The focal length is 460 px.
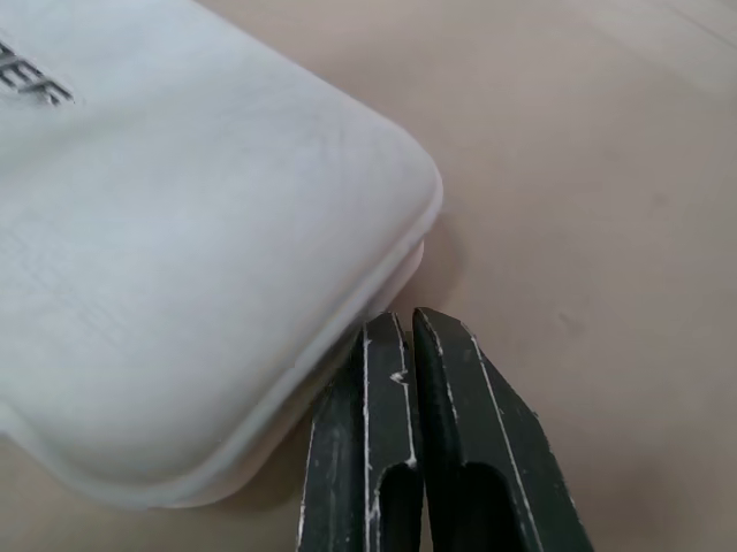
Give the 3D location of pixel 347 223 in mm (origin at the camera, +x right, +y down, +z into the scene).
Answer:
(-3, -10, 84)

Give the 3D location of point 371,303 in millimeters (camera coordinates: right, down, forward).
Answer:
(2, 5, 83)

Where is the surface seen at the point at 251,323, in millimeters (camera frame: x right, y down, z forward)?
(-18, 8, 73)

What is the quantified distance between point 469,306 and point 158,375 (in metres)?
0.067

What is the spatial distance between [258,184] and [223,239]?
1.4 centimetres

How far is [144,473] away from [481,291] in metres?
0.077

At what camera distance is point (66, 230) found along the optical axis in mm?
79

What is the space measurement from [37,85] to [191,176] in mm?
43

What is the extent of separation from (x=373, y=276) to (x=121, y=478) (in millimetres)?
50

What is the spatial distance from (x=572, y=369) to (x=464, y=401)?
0.167 feet

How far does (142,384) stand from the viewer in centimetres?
6.7

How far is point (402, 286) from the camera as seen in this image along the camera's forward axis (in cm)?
9.5

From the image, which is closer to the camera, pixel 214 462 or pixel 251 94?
pixel 214 462

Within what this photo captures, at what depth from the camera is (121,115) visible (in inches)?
3.70

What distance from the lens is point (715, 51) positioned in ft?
0.579

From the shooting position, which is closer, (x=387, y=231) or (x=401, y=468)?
(x=401, y=468)

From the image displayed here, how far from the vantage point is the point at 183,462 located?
0.212ft

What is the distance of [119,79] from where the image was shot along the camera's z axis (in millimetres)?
99

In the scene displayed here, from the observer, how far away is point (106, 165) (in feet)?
0.285

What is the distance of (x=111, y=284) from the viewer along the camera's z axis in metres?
0.075
